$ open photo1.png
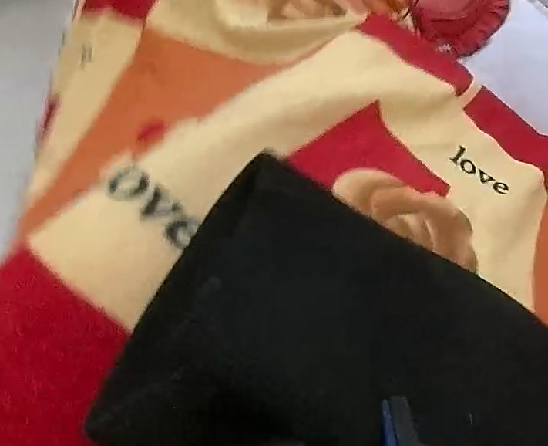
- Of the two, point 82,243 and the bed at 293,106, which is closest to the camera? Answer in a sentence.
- Point 82,243 is the nearer one.
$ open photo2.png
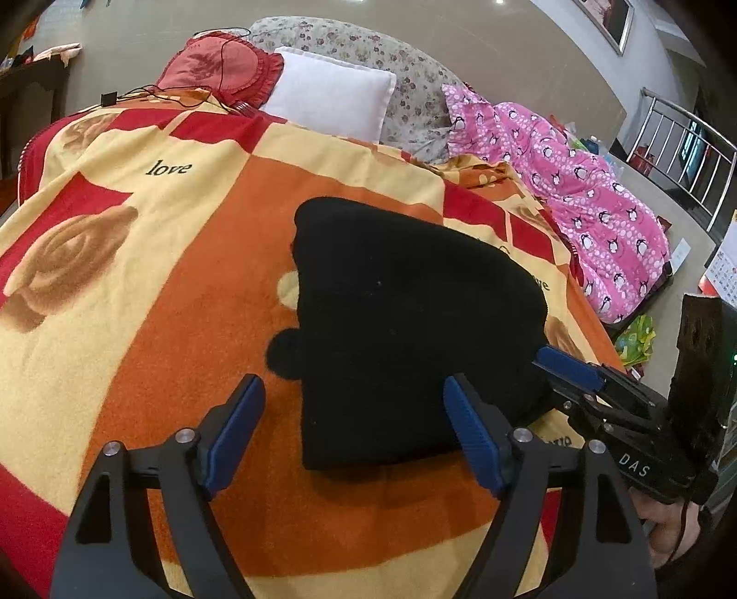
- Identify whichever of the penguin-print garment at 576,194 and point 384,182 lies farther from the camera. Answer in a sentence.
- That would be the penguin-print garment at 576,194.
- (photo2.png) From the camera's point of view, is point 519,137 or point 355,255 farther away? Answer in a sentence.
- Point 519,137 lies farther out.
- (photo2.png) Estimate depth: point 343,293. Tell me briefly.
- About 13.2cm from the camera.
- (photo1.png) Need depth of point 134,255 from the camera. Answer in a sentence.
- It's about 16.0cm away.
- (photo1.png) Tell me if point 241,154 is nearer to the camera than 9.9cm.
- No.
